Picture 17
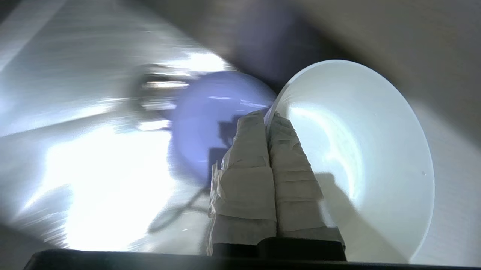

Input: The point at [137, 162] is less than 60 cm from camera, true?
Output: Yes
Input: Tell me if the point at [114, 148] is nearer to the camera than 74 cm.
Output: Yes
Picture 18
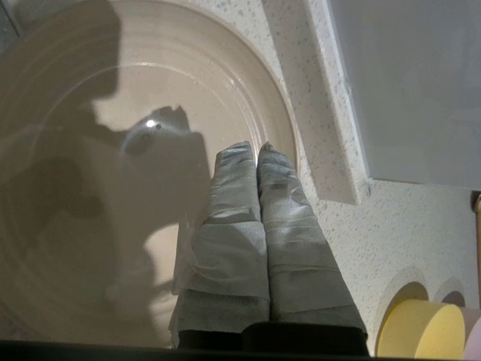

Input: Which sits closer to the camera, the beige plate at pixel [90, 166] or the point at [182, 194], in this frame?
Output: The beige plate at pixel [90, 166]
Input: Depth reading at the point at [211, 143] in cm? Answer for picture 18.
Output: Approximately 23 cm
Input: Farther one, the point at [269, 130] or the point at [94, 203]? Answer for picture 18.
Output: The point at [269, 130]
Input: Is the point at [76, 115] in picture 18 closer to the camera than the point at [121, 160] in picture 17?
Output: Yes
